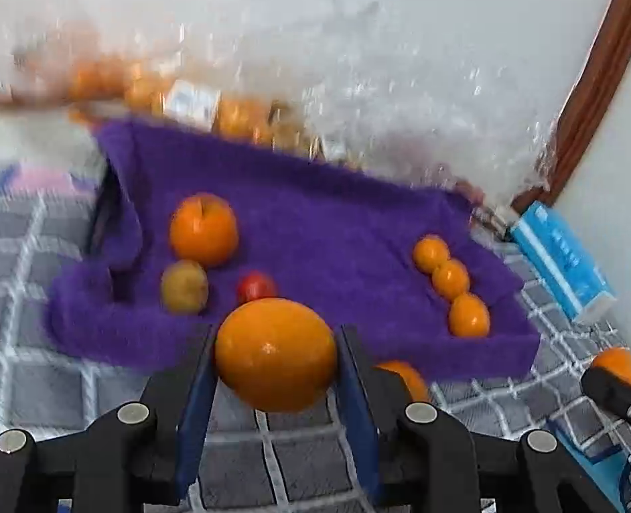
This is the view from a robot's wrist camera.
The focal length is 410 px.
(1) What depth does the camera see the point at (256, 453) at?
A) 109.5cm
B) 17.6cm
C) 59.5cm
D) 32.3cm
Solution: B)
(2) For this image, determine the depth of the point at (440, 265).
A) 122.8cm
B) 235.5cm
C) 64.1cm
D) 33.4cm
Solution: D)
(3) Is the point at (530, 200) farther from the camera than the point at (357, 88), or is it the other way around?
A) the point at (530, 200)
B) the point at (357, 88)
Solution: A)
